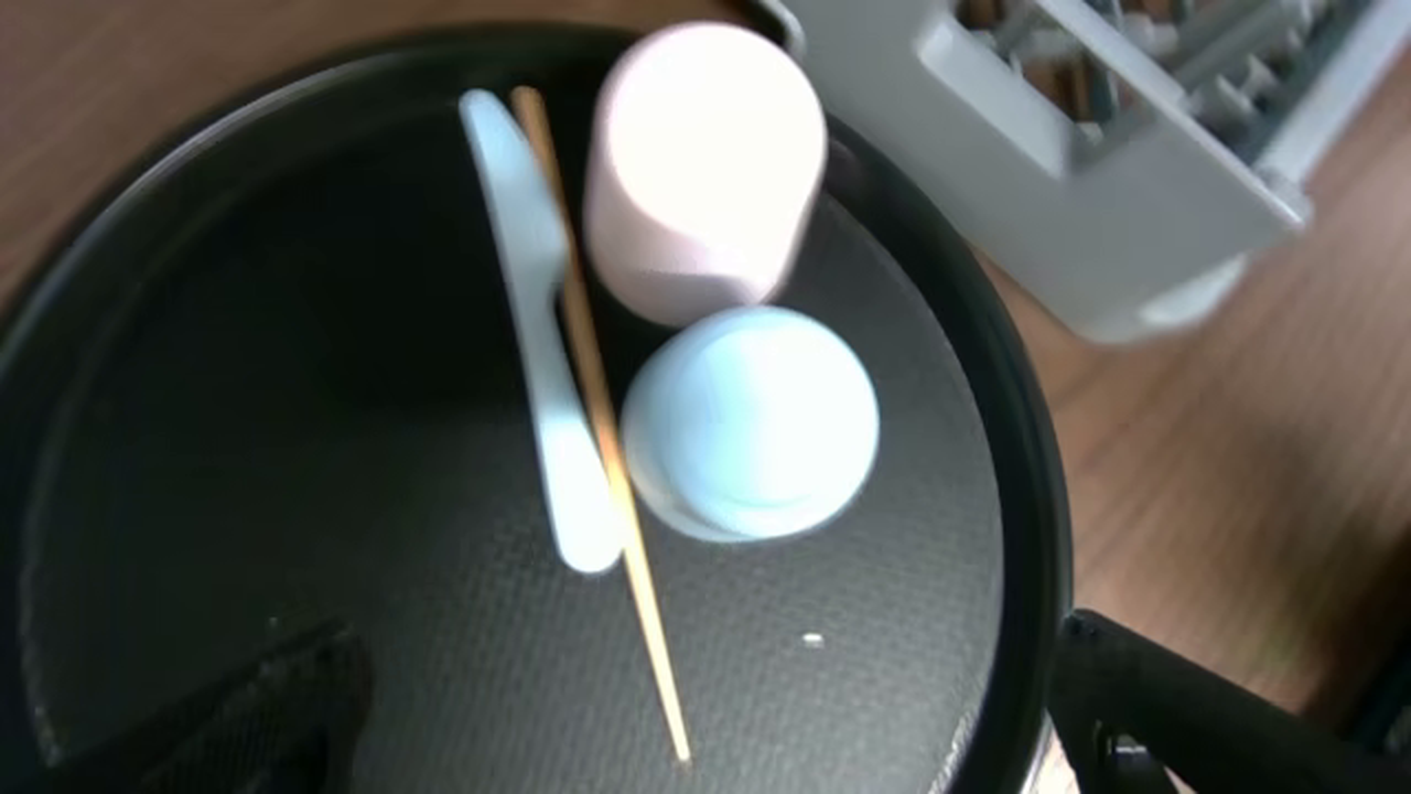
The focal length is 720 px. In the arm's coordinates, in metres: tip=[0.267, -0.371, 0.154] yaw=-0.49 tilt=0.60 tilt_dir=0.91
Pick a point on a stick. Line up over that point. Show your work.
Stick: at (525, 100)
Going straight down, the gripper lands at: (654, 556)
Gap right in the image: about -0.050 m
Gap up in the image: about 0.159 m
Image right, in the arm's axes = (cos(yaw), sin(yaw)) = (cos(-0.49), sin(-0.49)) = (0.882, -0.471)
Image up, in the arm's axes = (-sin(yaw), cos(yaw)) = (0.471, 0.882)
Move = gap right * image right + gap up * image up = -0.050 * (0.882, -0.471) + 0.159 * (0.471, 0.882) = (0.031, 0.164) m
Target = tip + move = (0.267, -0.371) + (0.031, 0.164) = (0.298, -0.207) m
Distance to move = sqrt(0.031^2 + 0.164^2) = 0.167 m
Lined up before moving (within 0.02 m)? 0.167 >= 0.02, so no
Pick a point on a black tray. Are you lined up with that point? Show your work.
Black tray: at (272, 477)
Going straight down, the gripper lands at: (654, 556)
Gap right in the image: about -0.129 m
Gap up in the image: about 0.025 m
Image right, in the arm's axes = (cos(yaw), sin(yaw)) = (cos(-0.49), sin(-0.49)) = (0.882, -0.471)
Image up, in the arm's axes = (-sin(yaw), cos(yaw)) = (0.471, 0.882)
Move = gap right * image right + gap up * image up = -0.129 * (0.882, -0.471) + 0.025 * (0.471, 0.882) = (-0.102, 0.083) m
Target = tip + move = (0.267, -0.371) + (-0.102, 0.083) = (0.165, -0.288) m
Distance to move = sqrt((-0.102)^2 + 0.083^2) = 0.132 m
Lined up (within 0.02 m)? 0.132 >= 0.02, so no
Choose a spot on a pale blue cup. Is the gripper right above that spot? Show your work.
Pale blue cup: at (752, 422)
Going straight down, the gripper lands at: (654, 556)
Gap right in the image: about 0.019 m
Gap up in the image: about 0.039 m
Image right, in the arm's axes = (cos(yaw), sin(yaw)) = (cos(-0.49), sin(-0.49)) = (0.882, -0.471)
Image up, in the arm's axes = (-sin(yaw), cos(yaw)) = (0.471, 0.882)
Move = gap right * image right + gap up * image up = 0.019 * (0.882, -0.471) + 0.039 * (0.471, 0.882) = (0.035, 0.025) m
Target = tip + move = (0.267, -0.371) + (0.035, 0.025) = (0.302, -0.346) m
Distance to move = sqrt(0.035^2 + 0.025^2) = 0.043 m
Lined up (within 0.02 m)? 0.043 >= 0.02, so no
